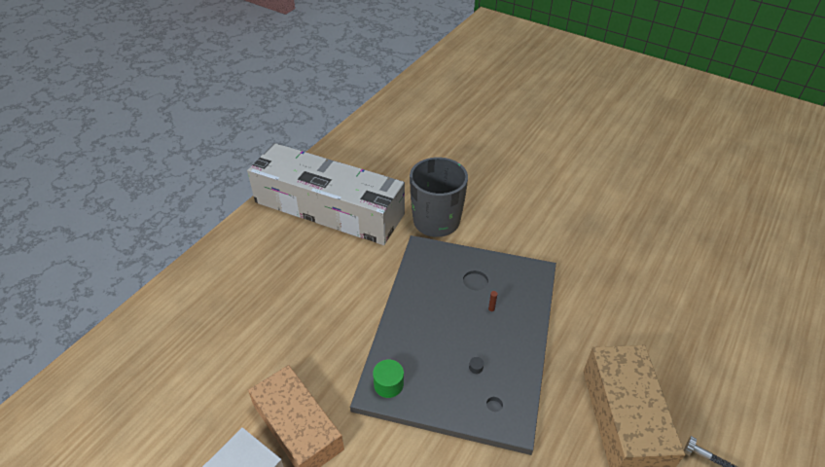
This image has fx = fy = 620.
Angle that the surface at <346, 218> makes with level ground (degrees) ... 90 degrees
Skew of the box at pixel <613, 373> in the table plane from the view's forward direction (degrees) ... 3 degrees
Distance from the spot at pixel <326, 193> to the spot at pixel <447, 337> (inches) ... 7.3 inches
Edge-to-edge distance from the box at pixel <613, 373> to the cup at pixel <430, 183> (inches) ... 7.4 inches
